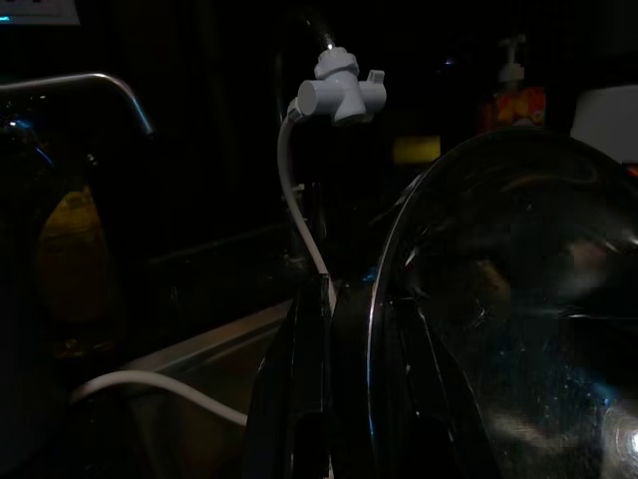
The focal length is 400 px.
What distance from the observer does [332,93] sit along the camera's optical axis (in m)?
0.338

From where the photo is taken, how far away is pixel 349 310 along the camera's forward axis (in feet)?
0.291

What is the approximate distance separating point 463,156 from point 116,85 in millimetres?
227

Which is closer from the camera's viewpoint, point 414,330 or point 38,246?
point 414,330

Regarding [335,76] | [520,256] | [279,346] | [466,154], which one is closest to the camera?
[279,346]

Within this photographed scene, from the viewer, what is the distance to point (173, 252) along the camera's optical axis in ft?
1.652

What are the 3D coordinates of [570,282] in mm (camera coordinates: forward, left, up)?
(157, -99, -17)

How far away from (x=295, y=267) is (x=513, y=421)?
1.405 feet

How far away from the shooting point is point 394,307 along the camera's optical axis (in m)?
0.087

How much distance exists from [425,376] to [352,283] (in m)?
0.027

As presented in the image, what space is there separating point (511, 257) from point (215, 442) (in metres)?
0.373

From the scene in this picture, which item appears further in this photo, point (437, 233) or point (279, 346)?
point (437, 233)

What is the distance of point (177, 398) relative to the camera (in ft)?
1.251

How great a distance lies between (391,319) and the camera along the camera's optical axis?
0.085 meters

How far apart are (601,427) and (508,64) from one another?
1.909 feet

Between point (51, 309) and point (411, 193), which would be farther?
point (51, 309)

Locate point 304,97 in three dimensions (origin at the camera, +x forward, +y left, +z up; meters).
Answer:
(0.341, 0.013, 0.121)

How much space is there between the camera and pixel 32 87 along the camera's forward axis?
0.239 m

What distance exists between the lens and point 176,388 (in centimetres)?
37.3

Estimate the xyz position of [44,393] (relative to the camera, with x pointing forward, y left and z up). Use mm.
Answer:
(286, 199, -112)

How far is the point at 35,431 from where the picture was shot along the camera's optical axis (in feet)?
0.902

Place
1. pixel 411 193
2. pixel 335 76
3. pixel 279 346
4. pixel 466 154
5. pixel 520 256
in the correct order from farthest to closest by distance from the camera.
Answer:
1. pixel 335 76
2. pixel 520 256
3. pixel 466 154
4. pixel 411 193
5. pixel 279 346

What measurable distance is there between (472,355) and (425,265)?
35mm
